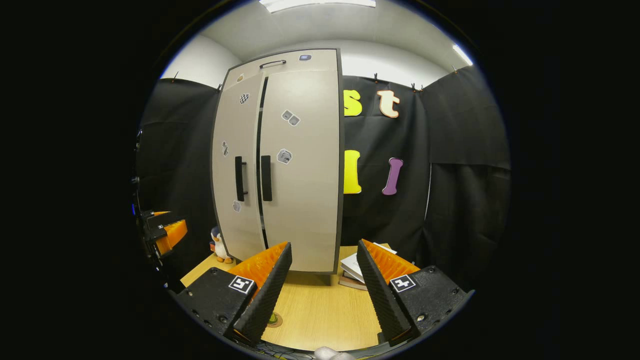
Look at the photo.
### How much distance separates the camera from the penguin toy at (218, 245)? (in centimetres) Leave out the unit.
60.5

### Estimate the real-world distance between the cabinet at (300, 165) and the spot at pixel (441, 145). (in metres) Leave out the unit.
1.048

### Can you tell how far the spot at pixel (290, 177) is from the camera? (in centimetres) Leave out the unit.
38.4

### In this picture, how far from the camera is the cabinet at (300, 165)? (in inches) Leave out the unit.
15.0

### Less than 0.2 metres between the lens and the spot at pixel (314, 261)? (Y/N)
N

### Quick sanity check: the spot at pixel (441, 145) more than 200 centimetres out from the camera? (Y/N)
N

